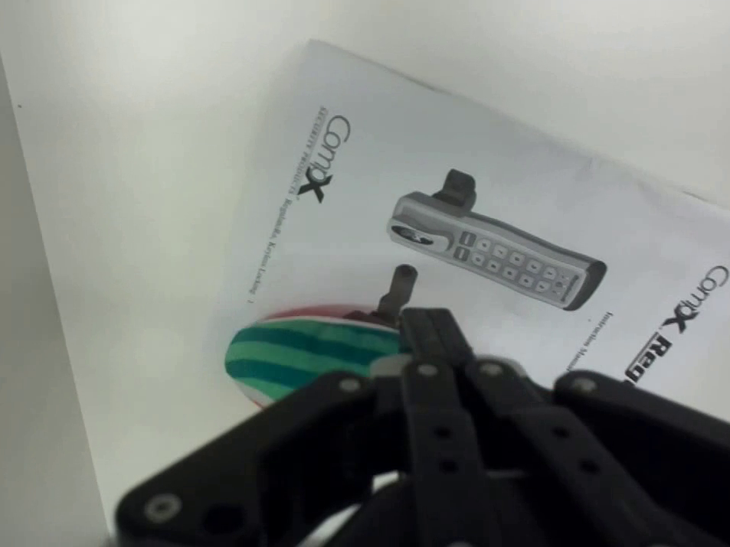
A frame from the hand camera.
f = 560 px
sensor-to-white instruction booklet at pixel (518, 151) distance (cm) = 23.6
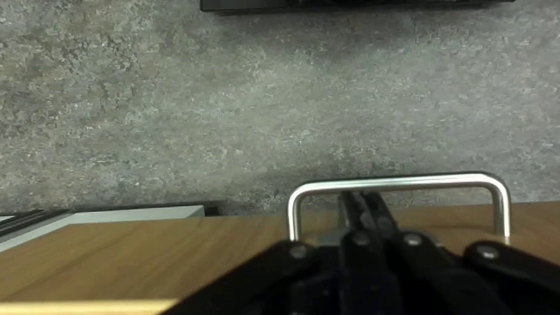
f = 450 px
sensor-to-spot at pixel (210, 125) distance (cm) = 102.5
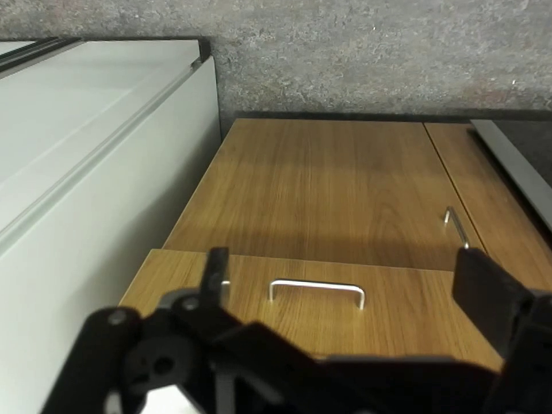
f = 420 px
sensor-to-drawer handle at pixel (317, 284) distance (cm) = 48.5
